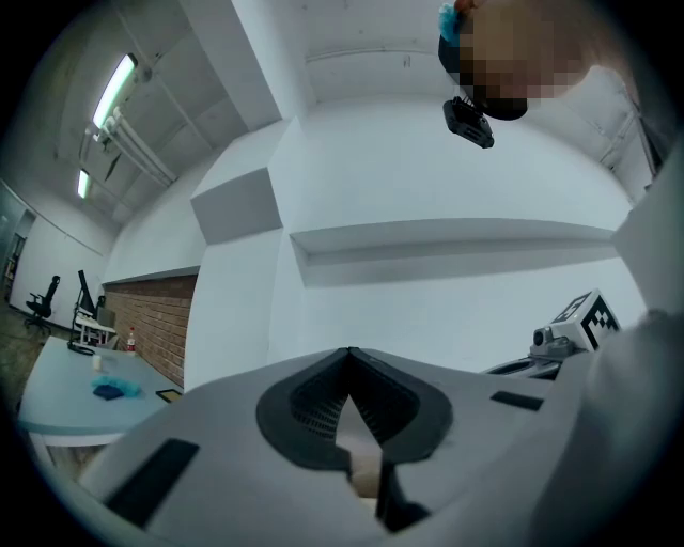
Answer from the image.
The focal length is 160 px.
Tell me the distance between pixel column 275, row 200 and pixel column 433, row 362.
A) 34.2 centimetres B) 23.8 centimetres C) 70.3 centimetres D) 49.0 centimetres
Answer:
C
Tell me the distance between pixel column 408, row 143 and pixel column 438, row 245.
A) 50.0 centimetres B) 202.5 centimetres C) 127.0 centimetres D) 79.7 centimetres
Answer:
A
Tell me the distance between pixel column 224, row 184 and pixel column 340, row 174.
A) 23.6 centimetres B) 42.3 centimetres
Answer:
B
